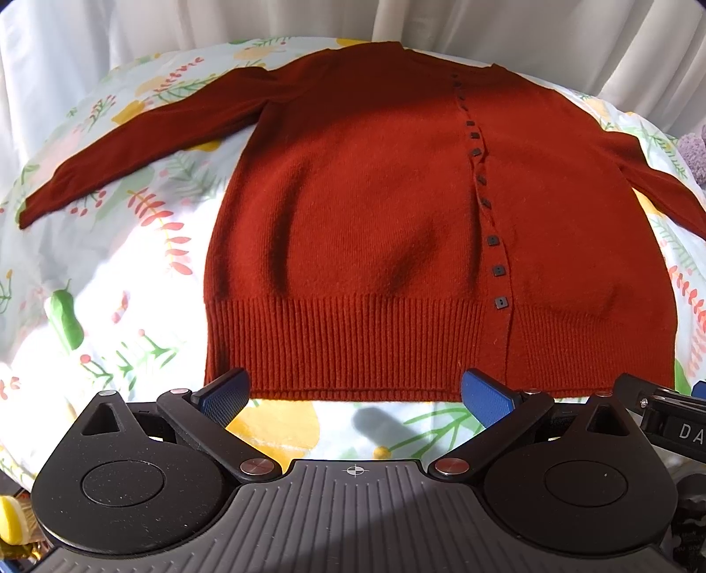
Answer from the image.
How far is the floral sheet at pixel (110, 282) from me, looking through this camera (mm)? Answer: 240
